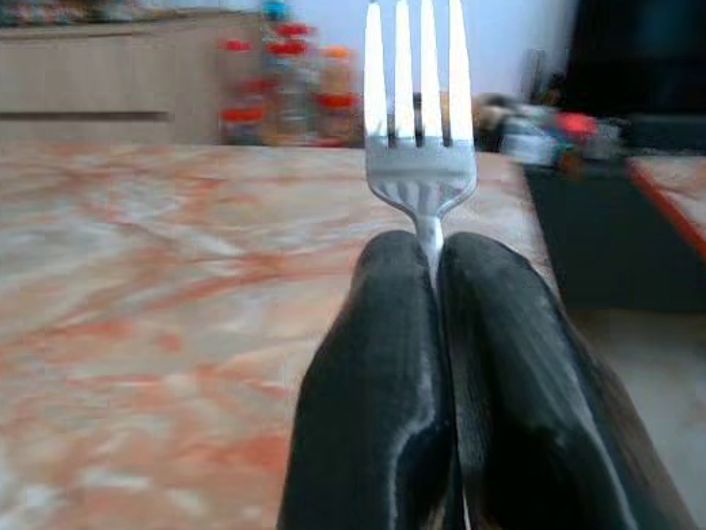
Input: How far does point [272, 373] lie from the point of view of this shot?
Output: 13.0 inches
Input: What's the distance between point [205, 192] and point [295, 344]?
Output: 14.3 inches
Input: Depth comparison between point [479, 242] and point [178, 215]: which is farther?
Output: Point [178, 215]
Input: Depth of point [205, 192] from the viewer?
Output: 26.0 inches
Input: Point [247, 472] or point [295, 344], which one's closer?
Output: Point [247, 472]
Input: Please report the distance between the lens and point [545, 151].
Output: 49.0 inches
